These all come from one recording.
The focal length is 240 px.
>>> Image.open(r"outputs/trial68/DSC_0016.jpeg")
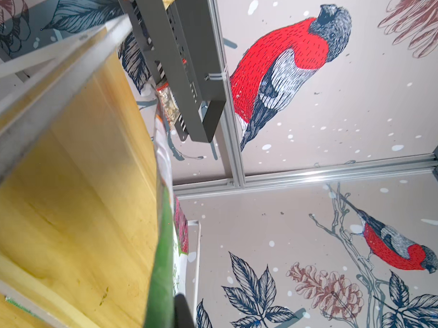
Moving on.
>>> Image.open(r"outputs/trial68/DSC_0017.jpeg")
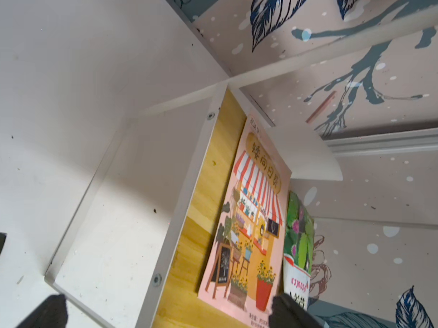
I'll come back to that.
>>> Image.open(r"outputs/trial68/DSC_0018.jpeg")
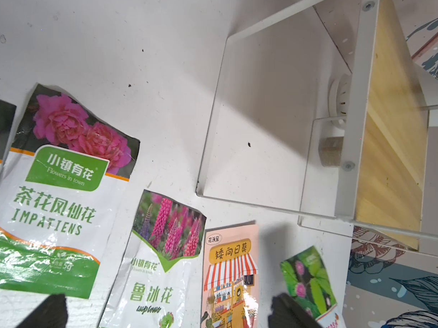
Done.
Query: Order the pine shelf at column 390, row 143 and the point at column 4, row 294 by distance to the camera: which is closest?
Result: The point at column 4, row 294 sits closer.
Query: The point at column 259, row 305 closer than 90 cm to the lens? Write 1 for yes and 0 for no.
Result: 1
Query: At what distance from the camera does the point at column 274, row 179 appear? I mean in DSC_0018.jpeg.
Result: It's roughly 43.6 cm from the lens.
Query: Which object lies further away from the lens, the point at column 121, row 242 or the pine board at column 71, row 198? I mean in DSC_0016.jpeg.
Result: The point at column 121, row 242, by depth.
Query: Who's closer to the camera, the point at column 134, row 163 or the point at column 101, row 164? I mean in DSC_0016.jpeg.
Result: The nearer one is the point at column 101, row 164.
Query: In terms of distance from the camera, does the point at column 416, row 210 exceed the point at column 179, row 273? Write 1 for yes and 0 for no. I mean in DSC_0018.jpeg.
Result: 1
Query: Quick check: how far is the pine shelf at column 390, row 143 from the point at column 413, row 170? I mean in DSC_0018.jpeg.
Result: About 11.6 cm apart.
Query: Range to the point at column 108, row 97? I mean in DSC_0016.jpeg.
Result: The camera is 19.2 cm from the point at column 108, row 97.
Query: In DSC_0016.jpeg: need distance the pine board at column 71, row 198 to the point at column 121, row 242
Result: I'd say 6.4 cm.
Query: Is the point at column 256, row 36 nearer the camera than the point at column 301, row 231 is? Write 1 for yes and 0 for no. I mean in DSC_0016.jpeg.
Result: 1
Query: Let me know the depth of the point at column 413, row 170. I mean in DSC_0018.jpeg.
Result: Approximately 35.0 cm.
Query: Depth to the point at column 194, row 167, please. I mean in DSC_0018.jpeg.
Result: Approximately 29.7 cm.
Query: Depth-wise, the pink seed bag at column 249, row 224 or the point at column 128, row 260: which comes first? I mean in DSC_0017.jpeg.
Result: The pink seed bag at column 249, row 224 is nearer.
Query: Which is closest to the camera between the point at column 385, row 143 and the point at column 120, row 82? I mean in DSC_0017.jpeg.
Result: Pretty sure it's the point at column 120, row 82.
